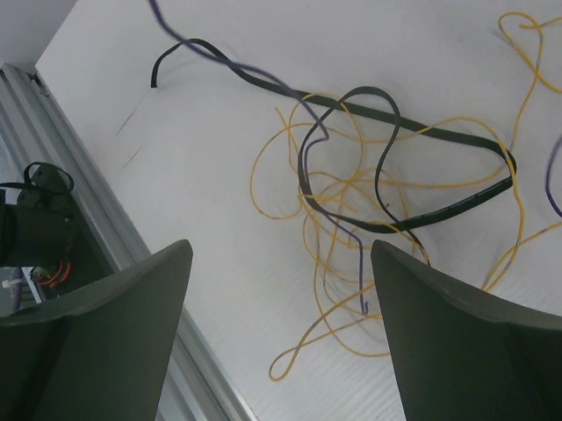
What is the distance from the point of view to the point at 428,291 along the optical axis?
0.09m

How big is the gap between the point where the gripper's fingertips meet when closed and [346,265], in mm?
113

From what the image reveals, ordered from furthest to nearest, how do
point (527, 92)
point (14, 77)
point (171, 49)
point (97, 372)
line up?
1. point (14, 77)
2. point (171, 49)
3. point (527, 92)
4. point (97, 372)

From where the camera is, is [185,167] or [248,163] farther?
[185,167]

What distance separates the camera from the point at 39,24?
0.48m

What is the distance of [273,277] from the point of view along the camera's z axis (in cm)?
27.3

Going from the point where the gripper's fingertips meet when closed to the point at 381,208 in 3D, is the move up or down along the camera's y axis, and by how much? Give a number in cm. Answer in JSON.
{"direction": "up", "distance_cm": 2.2}

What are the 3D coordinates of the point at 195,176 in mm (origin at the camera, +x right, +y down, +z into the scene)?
(-81, -36, 320)

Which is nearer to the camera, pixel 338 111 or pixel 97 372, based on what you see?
pixel 97 372

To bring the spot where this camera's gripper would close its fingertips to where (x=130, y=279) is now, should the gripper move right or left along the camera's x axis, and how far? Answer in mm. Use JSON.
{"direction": "left", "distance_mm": 44}

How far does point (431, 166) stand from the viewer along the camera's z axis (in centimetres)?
23.5

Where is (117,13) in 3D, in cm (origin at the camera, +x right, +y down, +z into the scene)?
(-19.8, -24.2, 40.7)

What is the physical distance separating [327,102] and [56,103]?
0.37 meters

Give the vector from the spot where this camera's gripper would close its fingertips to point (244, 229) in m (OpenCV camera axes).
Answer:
(-0.030, -0.005, 0.141)

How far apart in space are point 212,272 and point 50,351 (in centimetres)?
23.7

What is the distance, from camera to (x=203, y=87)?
13.03 inches

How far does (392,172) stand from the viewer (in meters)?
0.24

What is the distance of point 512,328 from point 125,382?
93mm

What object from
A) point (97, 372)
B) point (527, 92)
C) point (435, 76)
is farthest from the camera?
point (435, 76)

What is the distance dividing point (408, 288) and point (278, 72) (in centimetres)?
24.3

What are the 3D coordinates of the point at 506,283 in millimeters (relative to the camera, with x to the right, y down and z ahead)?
(137, 42, 208)

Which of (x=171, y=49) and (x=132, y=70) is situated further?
(x=132, y=70)

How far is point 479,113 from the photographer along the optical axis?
226mm

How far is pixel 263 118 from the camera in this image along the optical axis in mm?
297

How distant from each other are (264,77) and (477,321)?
0.912ft

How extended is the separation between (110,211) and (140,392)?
0.997 feet

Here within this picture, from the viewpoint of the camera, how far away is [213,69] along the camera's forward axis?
0.33 metres
